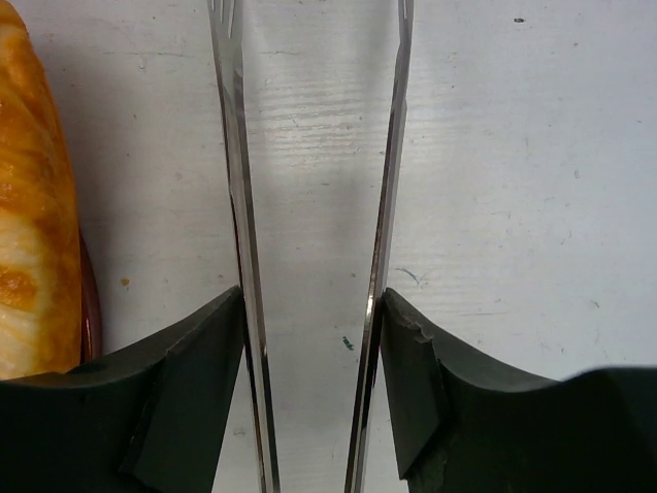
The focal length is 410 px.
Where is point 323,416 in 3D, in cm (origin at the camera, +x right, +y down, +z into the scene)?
(-0.3, 8.7, 20.6)

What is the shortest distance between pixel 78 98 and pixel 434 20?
0.521ft

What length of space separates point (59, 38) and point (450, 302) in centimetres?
21.1

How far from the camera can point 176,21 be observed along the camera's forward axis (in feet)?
0.56

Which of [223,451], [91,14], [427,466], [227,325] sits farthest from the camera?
[223,451]

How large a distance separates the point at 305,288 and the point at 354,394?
6.1 cm

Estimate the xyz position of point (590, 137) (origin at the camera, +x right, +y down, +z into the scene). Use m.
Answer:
(0.121, -0.050, 0.185)

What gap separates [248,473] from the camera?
211mm

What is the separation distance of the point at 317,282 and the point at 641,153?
16.3cm

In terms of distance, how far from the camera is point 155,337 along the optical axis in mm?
96

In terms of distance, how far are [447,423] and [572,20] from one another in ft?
0.63

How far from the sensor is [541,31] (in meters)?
0.18

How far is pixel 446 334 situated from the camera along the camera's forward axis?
0.10 m

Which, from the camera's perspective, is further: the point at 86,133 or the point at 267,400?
the point at 267,400

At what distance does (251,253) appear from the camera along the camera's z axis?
0.620ft

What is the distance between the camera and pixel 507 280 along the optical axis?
7.72 inches

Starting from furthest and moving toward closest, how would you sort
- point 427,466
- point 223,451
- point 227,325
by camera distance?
1. point 223,451
2. point 227,325
3. point 427,466

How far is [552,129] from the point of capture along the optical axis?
0.18 metres

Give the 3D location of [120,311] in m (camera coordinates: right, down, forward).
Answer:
(-0.100, 0.032, 0.193)

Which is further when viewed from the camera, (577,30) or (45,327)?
(577,30)

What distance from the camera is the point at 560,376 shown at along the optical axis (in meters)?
0.20

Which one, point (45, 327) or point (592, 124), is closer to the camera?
point (45, 327)

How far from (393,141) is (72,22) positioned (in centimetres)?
14.6
